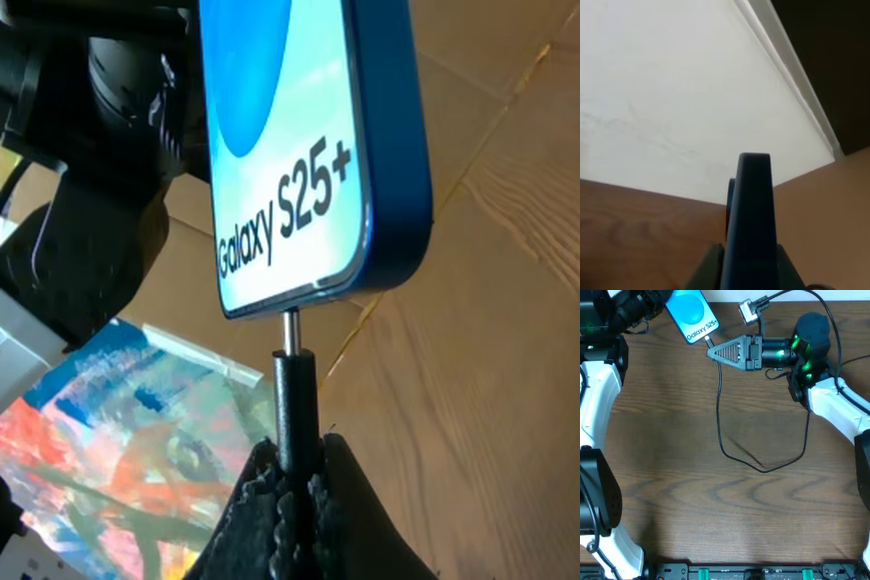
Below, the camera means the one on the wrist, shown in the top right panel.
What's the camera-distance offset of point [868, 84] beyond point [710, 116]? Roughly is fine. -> 0.42 metres
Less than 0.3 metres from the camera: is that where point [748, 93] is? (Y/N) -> N
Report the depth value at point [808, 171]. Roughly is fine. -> 1.02 metres
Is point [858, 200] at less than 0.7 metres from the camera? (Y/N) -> N
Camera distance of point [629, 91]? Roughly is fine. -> 0.39 metres
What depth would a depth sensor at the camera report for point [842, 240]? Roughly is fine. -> 0.94 metres
